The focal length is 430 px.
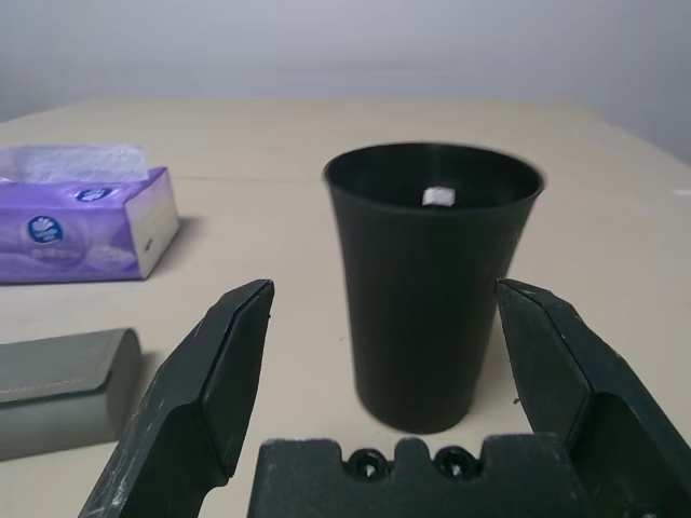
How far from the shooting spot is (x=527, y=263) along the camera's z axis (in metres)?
0.33

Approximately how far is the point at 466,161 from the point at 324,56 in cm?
99.1

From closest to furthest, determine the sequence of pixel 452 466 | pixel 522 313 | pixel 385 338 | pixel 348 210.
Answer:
1. pixel 452 466
2. pixel 522 313
3. pixel 348 210
4. pixel 385 338

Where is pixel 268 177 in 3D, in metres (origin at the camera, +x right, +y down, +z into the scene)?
(-0.088, -0.098, 0.525)

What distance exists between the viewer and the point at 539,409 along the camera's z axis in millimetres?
95

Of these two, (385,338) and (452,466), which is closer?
(452,466)

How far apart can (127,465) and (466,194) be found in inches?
6.66

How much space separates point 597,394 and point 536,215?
0.37 meters

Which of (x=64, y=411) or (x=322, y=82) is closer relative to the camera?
(x=64, y=411)

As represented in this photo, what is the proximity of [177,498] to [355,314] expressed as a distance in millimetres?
116

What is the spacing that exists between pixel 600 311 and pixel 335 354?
17.9cm

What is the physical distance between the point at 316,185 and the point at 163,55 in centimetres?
89.7

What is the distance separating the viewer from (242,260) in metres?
0.34

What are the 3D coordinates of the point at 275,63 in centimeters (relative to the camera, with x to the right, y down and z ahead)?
(-16.4, -49.9, 109.1)

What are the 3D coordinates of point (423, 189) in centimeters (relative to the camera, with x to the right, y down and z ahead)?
(4.0, -3.2, 20.1)

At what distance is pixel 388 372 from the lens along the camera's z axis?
0.18m

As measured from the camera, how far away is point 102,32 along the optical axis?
1.13 m

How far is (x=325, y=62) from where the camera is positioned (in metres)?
1.07

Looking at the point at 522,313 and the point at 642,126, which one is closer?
the point at 522,313

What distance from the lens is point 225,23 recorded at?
1066 mm

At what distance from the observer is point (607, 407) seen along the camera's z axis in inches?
3.01

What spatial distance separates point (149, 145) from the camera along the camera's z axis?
685 millimetres

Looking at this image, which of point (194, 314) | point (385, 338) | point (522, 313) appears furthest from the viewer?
point (194, 314)
